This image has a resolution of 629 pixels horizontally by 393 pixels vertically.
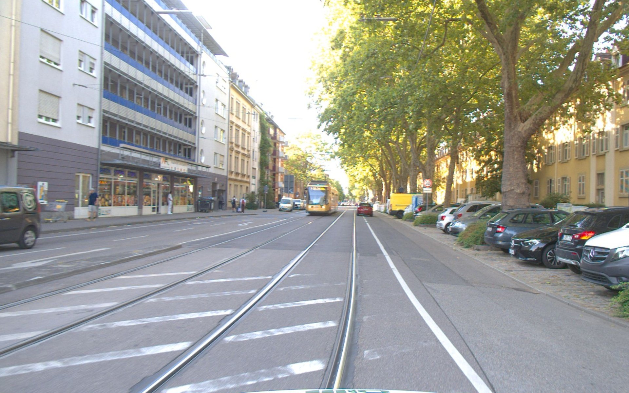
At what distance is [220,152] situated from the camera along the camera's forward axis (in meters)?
59.4

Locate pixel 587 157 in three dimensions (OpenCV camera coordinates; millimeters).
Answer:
(20722, -2645, 40841)

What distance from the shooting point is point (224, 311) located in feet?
23.8

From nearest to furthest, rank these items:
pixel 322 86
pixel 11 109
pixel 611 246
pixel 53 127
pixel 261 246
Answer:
1. pixel 611 246
2. pixel 261 246
3. pixel 11 109
4. pixel 53 127
5. pixel 322 86

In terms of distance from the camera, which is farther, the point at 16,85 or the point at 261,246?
the point at 16,85

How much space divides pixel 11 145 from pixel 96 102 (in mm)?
8196

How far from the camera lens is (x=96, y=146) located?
1214 inches

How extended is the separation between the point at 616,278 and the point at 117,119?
3203cm

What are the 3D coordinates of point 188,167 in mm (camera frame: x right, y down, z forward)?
(-11877, -2264, 48034)

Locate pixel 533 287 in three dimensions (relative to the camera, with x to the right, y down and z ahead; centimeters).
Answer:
(457, 191, 1131)

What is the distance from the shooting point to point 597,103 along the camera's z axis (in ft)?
84.7

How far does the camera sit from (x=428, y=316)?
7309 mm

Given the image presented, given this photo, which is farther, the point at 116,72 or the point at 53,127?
the point at 116,72

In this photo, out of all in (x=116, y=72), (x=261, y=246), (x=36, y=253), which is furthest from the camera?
(x=116, y=72)

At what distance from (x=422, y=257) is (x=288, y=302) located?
8.68 metres

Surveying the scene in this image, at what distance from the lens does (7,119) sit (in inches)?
903

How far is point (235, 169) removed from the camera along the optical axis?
221 feet

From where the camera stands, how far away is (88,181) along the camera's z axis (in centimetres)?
3023

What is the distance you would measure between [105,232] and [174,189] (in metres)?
20.0

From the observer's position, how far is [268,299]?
8.25 metres

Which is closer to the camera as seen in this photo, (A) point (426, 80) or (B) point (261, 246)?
(B) point (261, 246)

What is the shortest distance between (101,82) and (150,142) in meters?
12.9

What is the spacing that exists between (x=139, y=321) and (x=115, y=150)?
87.7ft
